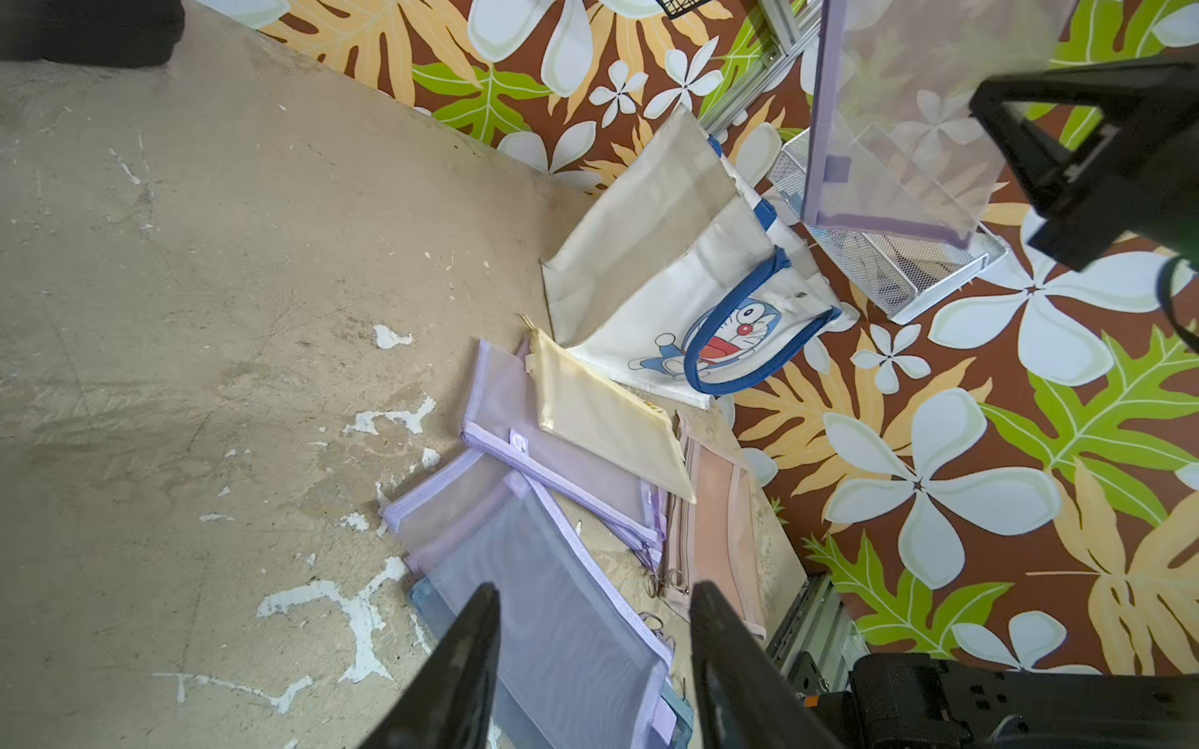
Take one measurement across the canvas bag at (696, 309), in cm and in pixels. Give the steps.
Real span ≈ 29.0 cm
Edges: (598, 199), (760, 381)
Span in pixels = √((760 - 598)² + (381 - 199)²) = 244 px
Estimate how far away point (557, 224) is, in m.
0.634
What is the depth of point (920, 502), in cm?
60.3
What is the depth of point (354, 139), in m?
0.416
